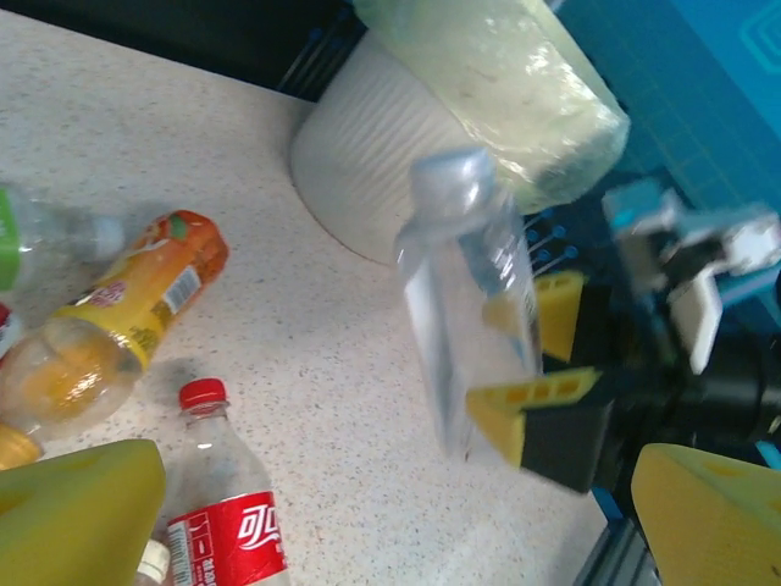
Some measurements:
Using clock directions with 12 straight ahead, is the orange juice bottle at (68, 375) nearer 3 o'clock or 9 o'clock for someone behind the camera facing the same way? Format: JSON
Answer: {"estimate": "9 o'clock"}
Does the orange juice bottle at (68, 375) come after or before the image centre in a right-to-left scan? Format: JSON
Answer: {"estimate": "after"}
